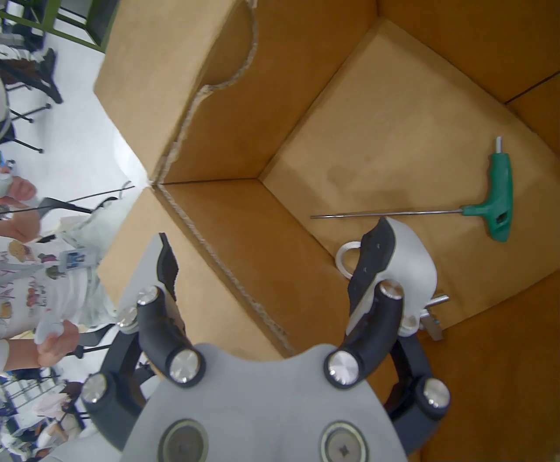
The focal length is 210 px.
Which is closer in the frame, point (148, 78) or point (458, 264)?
point (148, 78)

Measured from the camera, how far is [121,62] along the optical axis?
152 millimetres

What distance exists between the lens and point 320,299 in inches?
7.59

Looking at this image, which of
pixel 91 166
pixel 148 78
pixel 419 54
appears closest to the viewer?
pixel 148 78

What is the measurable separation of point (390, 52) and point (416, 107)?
0.061 m

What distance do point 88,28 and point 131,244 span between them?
177.7 cm

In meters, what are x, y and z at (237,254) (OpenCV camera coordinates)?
(-0.028, 0.025, 0.171)

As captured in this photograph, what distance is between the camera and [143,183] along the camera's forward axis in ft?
1.361

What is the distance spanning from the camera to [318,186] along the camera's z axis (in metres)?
0.255

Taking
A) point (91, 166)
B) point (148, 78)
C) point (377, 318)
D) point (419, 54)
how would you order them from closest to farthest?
1. point (377, 318)
2. point (148, 78)
3. point (419, 54)
4. point (91, 166)

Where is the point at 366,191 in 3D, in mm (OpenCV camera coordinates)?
(108, -36, 230)

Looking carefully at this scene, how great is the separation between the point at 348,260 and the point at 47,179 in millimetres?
3167

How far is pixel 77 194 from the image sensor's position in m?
1.832

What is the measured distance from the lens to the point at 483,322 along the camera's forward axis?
0.183 metres

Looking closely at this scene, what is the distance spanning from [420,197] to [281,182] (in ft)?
0.524

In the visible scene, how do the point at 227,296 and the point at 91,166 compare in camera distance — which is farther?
the point at 91,166

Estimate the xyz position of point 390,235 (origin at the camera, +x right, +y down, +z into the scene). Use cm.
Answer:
(5.1, 0.5, 8.7)

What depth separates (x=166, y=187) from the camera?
173 mm

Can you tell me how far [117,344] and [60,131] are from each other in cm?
278.6

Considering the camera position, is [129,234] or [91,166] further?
[91,166]

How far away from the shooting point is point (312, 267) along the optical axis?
0.723 ft

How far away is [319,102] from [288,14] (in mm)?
108

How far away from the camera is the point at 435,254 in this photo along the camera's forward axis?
209 mm
